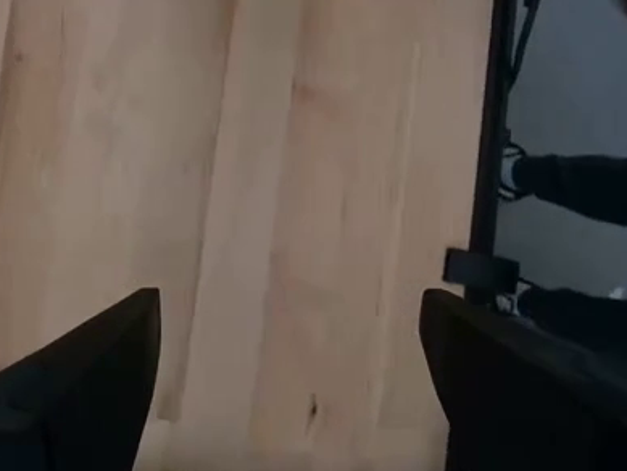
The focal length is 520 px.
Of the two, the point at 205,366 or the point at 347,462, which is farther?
the point at 347,462

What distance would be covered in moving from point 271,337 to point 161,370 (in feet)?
0.248

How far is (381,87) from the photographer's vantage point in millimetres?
382

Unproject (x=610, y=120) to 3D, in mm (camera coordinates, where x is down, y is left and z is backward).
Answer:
(-303, -769, -1454)

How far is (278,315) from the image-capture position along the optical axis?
35.6 cm

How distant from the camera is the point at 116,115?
319 mm

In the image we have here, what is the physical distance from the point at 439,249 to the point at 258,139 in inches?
6.15

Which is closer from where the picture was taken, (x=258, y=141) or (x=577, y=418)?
(x=577, y=418)

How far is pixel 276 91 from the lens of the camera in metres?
0.355

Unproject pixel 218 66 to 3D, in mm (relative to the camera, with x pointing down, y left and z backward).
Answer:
(-113, 64, -341)

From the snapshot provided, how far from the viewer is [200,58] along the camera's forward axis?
33.7 cm

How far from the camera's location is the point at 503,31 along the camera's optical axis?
41.3 centimetres

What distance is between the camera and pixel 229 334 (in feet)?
1.131

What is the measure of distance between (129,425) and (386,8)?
366 millimetres

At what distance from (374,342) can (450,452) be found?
10.3 cm

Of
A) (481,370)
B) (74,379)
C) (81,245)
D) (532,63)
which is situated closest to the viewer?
(74,379)

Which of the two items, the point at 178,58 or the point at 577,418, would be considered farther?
the point at 178,58

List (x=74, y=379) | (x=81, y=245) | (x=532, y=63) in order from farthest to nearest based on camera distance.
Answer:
(x=532, y=63), (x=81, y=245), (x=74, y=379)

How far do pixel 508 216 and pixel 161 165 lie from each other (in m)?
0.263

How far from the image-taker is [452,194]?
0.402 meters

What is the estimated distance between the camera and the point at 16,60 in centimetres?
29.8

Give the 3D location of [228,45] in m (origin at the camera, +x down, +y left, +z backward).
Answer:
(-0.127, 0.058, -0.343)

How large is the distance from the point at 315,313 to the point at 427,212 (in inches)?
4.44
